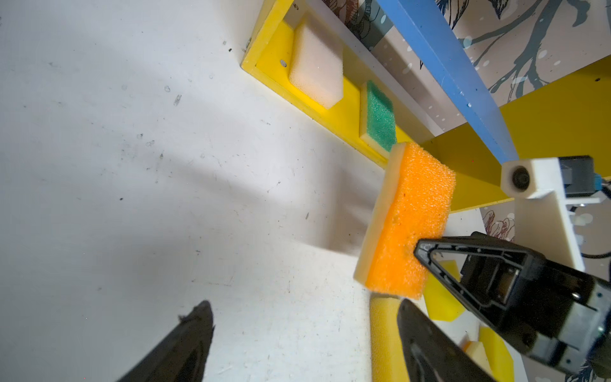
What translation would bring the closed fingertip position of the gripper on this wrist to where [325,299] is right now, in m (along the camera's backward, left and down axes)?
(-0.124, -0.022, 0.057)

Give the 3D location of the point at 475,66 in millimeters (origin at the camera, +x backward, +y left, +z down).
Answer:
(-558, -447, -293)

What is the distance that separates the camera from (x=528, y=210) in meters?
0.191

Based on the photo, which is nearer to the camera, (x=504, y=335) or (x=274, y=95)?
(x=504, y=335)

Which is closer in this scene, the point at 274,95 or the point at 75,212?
the point at 75,212

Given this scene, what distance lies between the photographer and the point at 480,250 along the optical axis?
0.592ft

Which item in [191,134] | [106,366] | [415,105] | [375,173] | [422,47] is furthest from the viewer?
[415,105]

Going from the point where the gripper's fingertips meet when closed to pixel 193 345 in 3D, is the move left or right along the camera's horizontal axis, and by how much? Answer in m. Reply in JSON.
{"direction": "left", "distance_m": 0.040}

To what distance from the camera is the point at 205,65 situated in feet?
0.699

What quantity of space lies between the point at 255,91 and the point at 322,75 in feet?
0.283

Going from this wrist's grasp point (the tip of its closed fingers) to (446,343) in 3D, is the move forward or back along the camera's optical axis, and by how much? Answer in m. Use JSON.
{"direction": "back", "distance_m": 0.026}

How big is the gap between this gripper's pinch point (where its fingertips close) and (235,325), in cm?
9.7

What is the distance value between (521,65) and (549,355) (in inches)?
26.67

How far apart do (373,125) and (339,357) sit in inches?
11.06

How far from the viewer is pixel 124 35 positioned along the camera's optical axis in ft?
0.571

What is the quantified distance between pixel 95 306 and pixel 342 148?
11.30 inches

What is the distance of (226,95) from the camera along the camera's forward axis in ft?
0.714

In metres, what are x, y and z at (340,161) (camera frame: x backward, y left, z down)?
(-0.304, -0.051, -0.033)

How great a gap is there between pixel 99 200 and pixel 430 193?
249 mm

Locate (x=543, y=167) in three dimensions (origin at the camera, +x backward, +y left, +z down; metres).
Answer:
(-0.175, -0.196, -0.014)

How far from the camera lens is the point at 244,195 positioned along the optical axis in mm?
197

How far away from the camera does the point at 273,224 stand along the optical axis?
20.7 cm

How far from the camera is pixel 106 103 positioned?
0.153 metres

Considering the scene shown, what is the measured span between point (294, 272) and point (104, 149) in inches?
6.75

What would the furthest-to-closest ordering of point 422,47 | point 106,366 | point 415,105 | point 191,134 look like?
point 415,105 > point 422,47 > point 191,134 > point 106,366

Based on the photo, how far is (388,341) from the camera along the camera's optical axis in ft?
0.738

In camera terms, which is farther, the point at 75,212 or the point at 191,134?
the point at 191,134
